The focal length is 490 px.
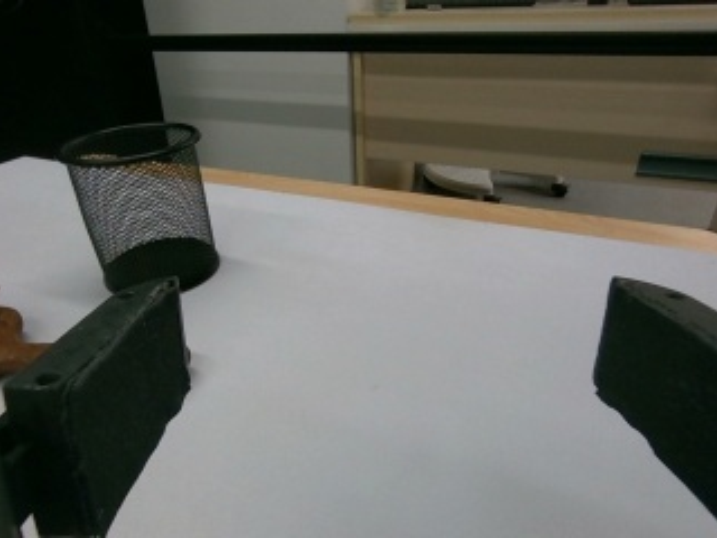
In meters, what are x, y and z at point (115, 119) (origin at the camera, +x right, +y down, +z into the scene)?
(-0.778, -0.476, 1.527)

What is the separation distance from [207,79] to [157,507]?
5.541ft

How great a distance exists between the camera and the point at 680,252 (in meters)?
0.368

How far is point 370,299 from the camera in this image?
0.324 m

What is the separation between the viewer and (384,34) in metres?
1.076

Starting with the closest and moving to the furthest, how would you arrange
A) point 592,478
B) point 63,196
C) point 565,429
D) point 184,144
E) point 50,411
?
point 50,411 → point 592,478 → point 565,429 → point 184,144 → point 63,196

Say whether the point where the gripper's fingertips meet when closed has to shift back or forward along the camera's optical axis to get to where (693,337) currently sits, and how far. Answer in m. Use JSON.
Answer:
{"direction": "back", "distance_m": 0.035}

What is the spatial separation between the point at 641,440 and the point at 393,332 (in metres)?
0.134

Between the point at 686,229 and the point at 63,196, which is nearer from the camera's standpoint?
the point at 686,229

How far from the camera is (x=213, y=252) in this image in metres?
0.357

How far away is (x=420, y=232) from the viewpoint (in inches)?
16.19

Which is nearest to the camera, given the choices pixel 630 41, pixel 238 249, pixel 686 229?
pixel 238 249

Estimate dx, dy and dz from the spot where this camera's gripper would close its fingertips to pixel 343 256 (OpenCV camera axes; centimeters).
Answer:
(-1.7, -1.8, 26.2)

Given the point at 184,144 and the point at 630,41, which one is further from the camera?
the point at 630,41

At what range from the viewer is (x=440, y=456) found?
0.699ft

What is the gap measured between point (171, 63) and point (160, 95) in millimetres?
132

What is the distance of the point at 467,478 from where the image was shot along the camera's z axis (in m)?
0.203

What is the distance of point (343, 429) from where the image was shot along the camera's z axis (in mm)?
227

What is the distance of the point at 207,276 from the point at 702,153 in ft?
4.343

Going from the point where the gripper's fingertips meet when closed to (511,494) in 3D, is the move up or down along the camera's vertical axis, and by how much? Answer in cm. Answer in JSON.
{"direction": "down", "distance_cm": 8.3}

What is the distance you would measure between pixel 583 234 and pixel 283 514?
360 millimetres

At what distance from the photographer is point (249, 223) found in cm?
43.4

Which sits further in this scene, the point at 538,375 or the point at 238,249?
the point at 238,249

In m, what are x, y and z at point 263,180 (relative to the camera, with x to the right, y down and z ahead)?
(-0.115, -0.106, 0.582)

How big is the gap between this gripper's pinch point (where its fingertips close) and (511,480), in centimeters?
13.3

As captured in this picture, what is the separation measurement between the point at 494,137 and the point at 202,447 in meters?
1.346

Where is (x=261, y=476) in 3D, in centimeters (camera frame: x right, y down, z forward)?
(-4.1, 8.8, 20.5)
